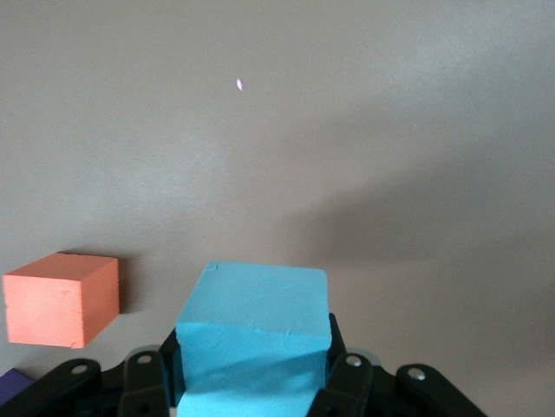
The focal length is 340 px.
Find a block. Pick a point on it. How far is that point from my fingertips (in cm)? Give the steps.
Where the fingertips would meet: at (259, 339), depth ≈ 16.4 cm
Block: at (62, 297), depth ≈ 26.7 cm
Forward = object depth - fingertip depth = 26.7 - 16.4 = 10.3 cm
Right of the fingertips ≈ -16.4 cm
Down from the fingertips ≈ 0.6 cm
Total distance = √(forward² + right² + down²) = √(10.3² + (-16.4)² + 0.6²) = 19.4 cm
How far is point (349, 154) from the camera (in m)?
0.298
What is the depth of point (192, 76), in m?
0.289
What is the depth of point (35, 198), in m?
0.313
